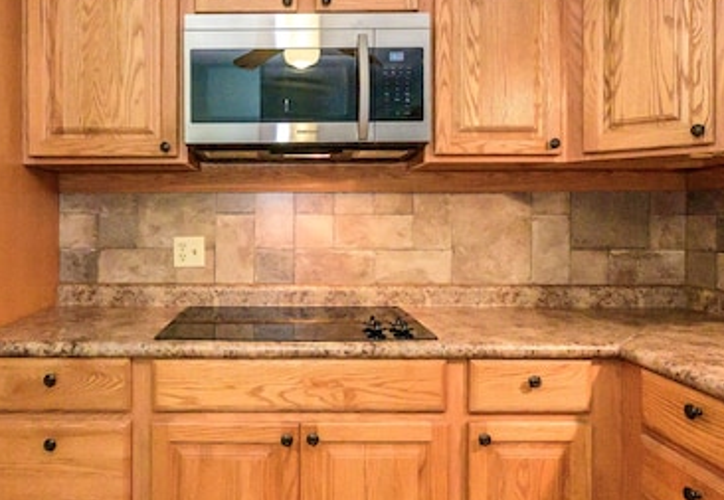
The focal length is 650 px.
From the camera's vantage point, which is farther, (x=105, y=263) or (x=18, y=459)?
(x=105, y=263)

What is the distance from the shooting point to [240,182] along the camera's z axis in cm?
226

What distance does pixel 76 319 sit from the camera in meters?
2.00

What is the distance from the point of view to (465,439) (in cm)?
180

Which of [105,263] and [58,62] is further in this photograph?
[105,263]

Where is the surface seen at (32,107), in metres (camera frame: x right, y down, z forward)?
(-1.03, -0.44, 1.90)

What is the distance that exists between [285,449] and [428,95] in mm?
1113

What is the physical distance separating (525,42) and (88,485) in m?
1.80

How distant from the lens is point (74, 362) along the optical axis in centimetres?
166

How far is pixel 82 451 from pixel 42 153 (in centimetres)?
91

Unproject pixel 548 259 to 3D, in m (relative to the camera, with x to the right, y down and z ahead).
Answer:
(0.65, 0.03, 2.44)

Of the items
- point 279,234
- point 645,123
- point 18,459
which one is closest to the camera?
point 18,459

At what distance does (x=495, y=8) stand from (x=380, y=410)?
1.26m

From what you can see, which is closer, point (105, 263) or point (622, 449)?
point (622, 449)

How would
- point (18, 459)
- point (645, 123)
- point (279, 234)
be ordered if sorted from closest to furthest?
point (18, 459) → point (645, 123) → point (279, 234)

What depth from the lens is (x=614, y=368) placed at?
6.05 ft

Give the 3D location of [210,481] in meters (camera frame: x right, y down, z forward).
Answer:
(-0.41, 0.61, 1.73)

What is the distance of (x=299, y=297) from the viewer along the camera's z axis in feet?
7.64

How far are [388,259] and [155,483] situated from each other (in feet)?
3.57

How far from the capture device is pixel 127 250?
2.26 m

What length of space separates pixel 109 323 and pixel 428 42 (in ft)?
4.29

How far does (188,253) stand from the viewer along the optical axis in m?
2.28

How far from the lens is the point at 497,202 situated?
2.41 meters
